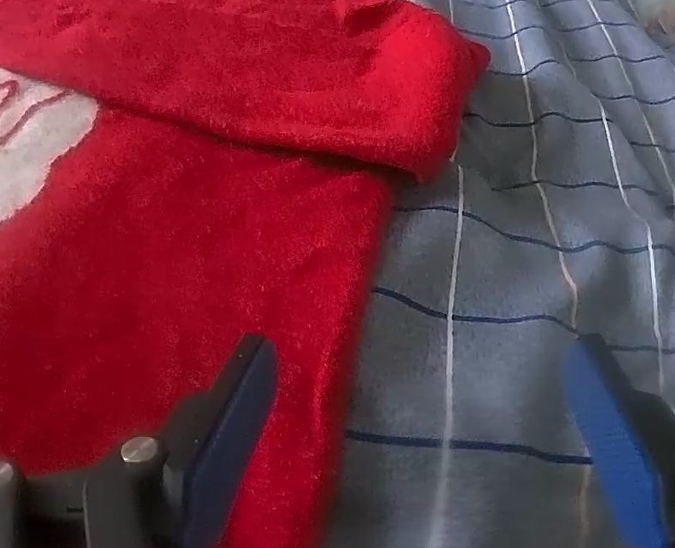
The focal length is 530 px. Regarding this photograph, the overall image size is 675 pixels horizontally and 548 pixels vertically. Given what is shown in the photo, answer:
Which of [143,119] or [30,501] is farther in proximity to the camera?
[143,119]

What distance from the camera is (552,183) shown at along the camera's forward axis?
24.1cm

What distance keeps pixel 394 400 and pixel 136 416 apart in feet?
0.24

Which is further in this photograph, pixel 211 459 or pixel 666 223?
pixel 666 223

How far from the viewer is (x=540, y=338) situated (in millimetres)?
177

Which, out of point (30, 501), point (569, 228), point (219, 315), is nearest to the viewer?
point (30, 501)

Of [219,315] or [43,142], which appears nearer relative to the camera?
[219,315]

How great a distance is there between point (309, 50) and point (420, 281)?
15.2cm

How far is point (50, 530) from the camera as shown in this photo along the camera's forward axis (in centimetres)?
6.9

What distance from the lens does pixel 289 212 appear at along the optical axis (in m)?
0.19

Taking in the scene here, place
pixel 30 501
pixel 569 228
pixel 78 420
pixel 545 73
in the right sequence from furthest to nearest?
pixel 545 73 → pixel 569 228 → pixel 78 420 → pixel 30 501

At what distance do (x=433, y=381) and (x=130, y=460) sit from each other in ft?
0.35

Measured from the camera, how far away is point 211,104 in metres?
0.21

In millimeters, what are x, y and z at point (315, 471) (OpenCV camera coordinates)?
(-7, 52, 132)

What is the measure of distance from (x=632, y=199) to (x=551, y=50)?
137 millimetres

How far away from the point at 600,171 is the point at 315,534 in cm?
22.6

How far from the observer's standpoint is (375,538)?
0.417 feet

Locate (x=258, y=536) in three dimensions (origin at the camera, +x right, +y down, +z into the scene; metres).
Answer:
(-0.022, 0.067, 0.121)

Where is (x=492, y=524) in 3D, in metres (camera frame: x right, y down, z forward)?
(0.041, 0.072, 0.131)

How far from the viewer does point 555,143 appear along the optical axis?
26.0cm

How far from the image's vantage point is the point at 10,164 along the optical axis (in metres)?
0.17

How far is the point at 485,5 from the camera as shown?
36.5 centimetres

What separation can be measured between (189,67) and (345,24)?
0.12 m
